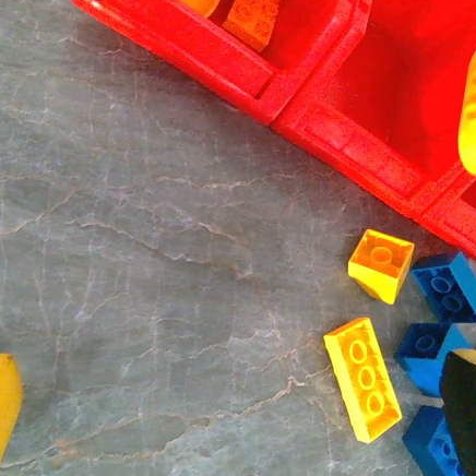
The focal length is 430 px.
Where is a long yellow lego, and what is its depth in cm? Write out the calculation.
Position in the image: (365, 378)
Endpoints: (345, 324), (382, 435)
Span in the image = √((382 - 345)² + (435 - 324)²) = 117 px
True span ≈ 6.8 cm
Depth = focal length · true span / span in the image = 430 · 6.8 / 117 = 25.0 cm
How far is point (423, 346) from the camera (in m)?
0.285
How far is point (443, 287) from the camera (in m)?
0.304
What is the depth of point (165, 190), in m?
0.233
